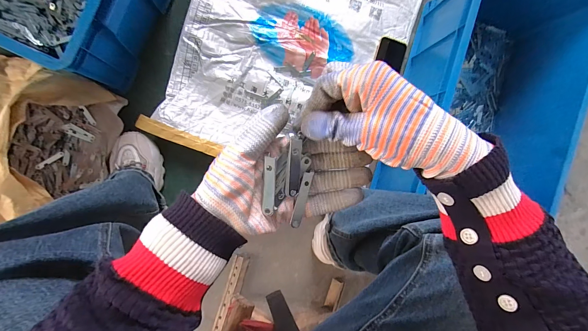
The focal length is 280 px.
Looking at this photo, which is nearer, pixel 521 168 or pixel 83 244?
pixel 83 244

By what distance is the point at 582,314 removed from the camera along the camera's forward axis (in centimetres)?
18.7

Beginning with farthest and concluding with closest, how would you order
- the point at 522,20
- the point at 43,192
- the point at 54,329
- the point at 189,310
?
the point at 522,20
the point at 43,192
the point at 189,310
the point at 54,329

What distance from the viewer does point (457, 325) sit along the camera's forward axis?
281mm

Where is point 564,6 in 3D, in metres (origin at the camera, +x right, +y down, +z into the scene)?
(0.594, -0.350, 0.607)

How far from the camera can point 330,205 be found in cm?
24.4

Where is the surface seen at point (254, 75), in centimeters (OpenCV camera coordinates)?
(-9.4, -21.5, 66.3)

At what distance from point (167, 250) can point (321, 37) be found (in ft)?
2.071

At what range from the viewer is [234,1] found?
2.139 feet

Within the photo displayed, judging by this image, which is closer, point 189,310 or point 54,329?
point 54,329

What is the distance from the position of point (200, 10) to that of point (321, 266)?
2.225ft

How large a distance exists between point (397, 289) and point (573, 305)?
6.86 inches

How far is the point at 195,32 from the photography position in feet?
2.081

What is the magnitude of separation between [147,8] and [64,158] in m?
0.373

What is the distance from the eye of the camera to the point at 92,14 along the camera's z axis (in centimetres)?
42.8

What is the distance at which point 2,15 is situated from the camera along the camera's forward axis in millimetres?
557

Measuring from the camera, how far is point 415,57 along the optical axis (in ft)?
2.305

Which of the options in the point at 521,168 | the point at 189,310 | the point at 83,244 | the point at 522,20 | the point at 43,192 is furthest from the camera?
the point at 522,20

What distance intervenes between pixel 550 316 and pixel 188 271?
257 millimetres

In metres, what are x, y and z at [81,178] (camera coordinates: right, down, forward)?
(-0.485, 0.031, 0.629)

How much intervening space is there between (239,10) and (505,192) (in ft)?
2.193

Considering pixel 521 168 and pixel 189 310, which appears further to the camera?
pixel 521 168

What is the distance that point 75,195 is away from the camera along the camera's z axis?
36.3 cm
